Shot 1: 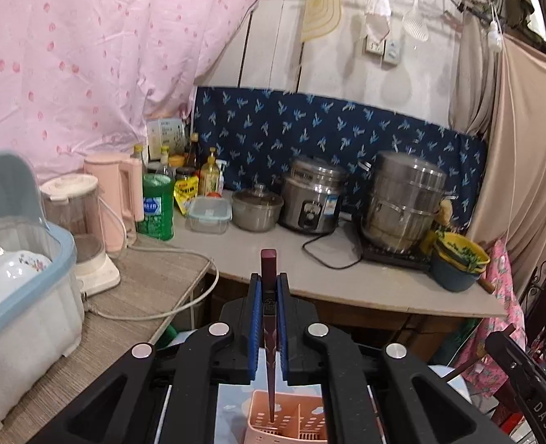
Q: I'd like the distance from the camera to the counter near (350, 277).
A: 72.5 cm
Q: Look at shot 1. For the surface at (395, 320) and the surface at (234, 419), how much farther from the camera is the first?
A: 44.6 cm
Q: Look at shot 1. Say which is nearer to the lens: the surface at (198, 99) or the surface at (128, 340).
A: the surface at (128, 340)
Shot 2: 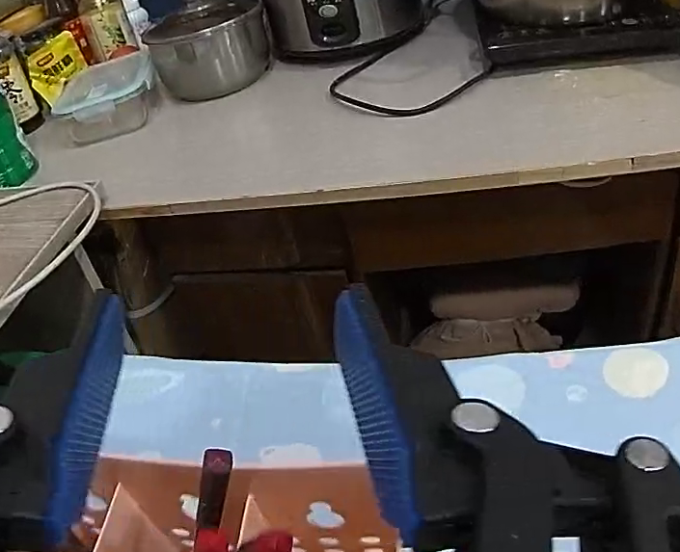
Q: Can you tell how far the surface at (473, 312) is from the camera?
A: 108.4 cm
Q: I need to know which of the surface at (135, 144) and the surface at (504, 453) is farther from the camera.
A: the surface at (135, 144)
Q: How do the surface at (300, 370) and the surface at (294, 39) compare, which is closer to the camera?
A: the surface at (300, 370)
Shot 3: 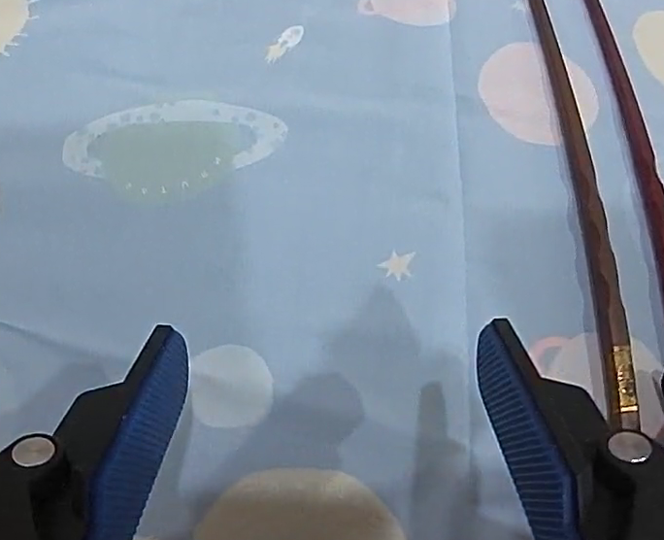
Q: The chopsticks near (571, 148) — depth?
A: 19.1 cm
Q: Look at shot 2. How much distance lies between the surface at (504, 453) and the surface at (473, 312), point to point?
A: 103.0 cm
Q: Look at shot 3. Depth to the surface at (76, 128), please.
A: 19.0 cm
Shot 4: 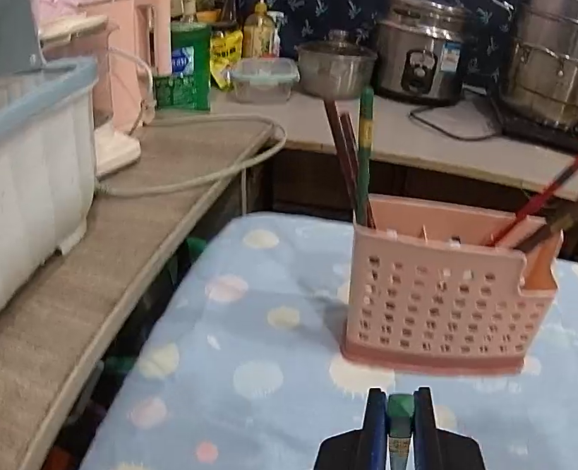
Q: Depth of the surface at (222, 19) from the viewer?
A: 107.6 cm
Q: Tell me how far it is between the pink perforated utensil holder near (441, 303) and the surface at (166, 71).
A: 59.0 cm
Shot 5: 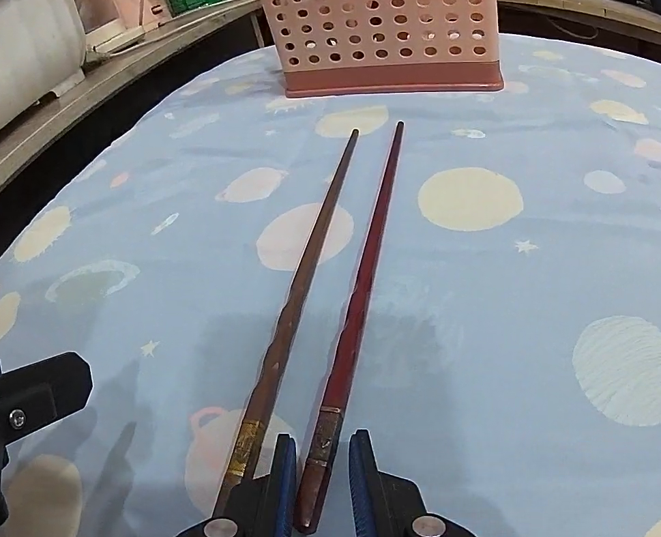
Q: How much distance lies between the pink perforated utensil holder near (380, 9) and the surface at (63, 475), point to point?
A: 34.7 cm
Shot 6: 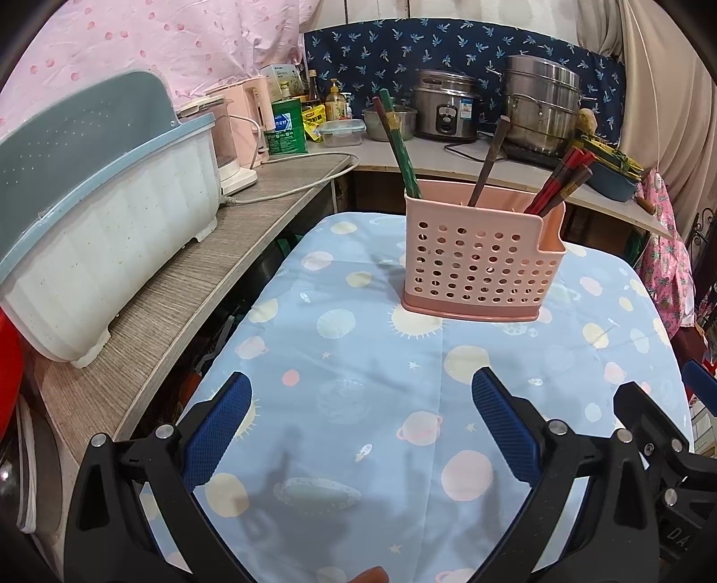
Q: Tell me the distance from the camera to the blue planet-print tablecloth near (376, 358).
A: 28.7 cm
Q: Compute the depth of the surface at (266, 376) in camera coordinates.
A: 27.8 cm
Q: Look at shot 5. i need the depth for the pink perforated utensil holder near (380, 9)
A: 27.6 cm
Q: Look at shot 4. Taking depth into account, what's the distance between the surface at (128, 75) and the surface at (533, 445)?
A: 75.5 cm
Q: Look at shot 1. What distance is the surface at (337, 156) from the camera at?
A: 106.3 cm
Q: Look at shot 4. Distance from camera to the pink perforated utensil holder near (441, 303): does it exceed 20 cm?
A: yes
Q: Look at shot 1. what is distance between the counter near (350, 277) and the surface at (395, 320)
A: 27.0 cm
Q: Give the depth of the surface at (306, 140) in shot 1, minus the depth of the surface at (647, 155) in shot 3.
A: 87.4 cm
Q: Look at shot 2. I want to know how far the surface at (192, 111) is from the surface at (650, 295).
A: 72.0 cm
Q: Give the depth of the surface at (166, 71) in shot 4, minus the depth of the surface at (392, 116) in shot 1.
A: -26.0 cm
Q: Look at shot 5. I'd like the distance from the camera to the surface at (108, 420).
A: 14.8 cm
